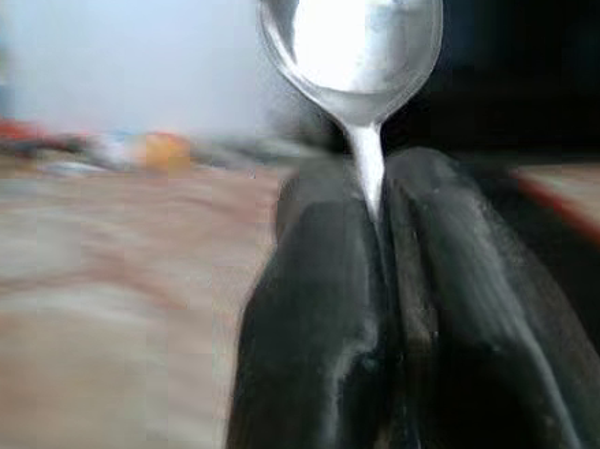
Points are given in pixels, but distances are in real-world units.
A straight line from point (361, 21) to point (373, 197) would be 0.043 m long.
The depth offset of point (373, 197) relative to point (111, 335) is -0.330 m.
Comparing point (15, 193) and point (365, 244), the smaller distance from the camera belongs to point (365, 244).
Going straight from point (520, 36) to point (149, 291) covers 0.720 m.
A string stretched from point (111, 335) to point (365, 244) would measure 0.392 m.
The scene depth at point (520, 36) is 0.870 m.
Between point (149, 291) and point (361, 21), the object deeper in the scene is point (149, 291).
